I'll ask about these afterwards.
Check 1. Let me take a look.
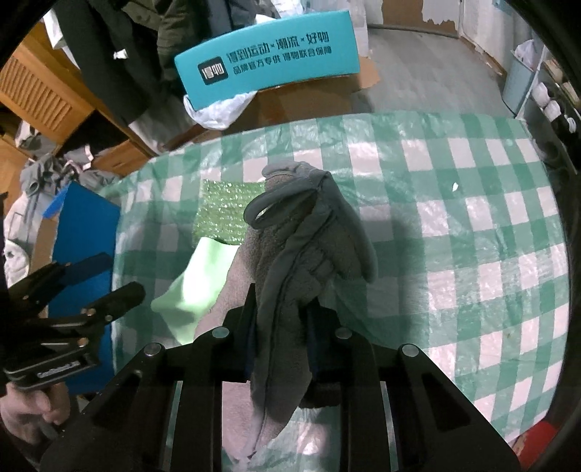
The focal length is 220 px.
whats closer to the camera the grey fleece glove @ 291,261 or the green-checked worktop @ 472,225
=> the grey fleece glove
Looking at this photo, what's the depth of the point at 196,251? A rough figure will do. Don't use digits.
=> twenty centimetres
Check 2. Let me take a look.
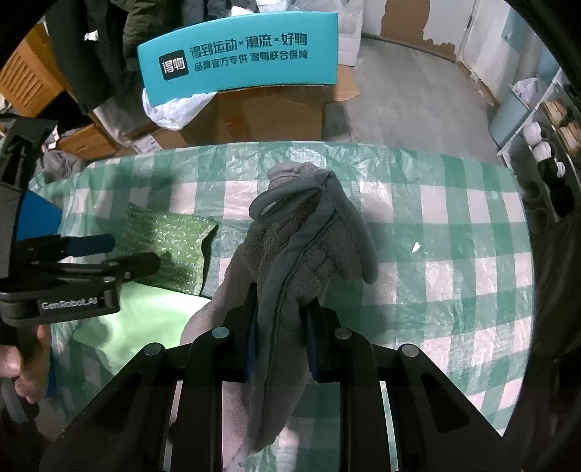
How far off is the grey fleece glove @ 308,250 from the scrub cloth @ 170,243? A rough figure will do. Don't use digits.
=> fourteen centimetres
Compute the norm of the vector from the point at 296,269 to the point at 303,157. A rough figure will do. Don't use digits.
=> twelve centimetres
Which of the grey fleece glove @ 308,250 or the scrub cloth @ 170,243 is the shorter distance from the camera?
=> the grey fleece glove
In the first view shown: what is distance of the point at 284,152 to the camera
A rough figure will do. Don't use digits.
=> twenty-three centimetres
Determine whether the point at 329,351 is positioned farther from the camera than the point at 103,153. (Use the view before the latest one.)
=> no
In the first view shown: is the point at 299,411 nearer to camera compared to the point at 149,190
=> yes
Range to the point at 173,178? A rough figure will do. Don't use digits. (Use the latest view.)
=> twenty centimetres
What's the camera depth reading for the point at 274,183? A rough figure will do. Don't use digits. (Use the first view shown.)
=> twelve centimetres
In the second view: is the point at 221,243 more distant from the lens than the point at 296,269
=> yes
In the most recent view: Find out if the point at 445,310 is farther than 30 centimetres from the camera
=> no
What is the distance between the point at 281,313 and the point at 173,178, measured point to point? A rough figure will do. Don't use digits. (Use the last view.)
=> eighteen centimetres
